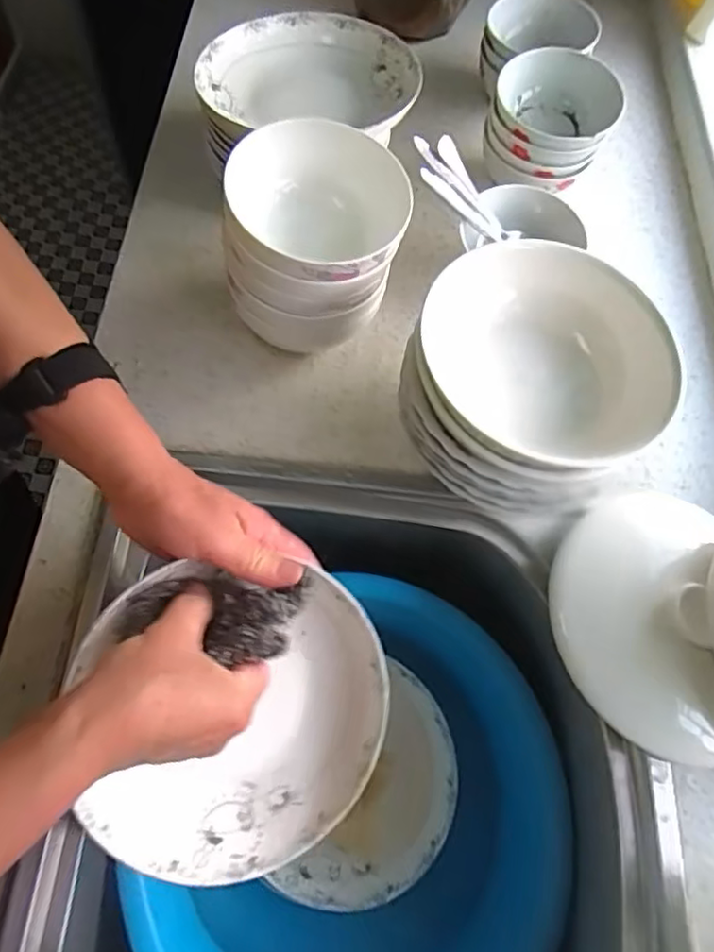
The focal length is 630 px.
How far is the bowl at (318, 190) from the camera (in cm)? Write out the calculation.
Edge pixels: (223, 200), (413, 201)
Real size ~ 14.1 cm
Apparent size = sqrt((413 - 223)**2 + (201 - 200)**2) = 190 px
Depth = focal length * real size / apparent size = 630 * 14.1 / 190 = 46.8 cm
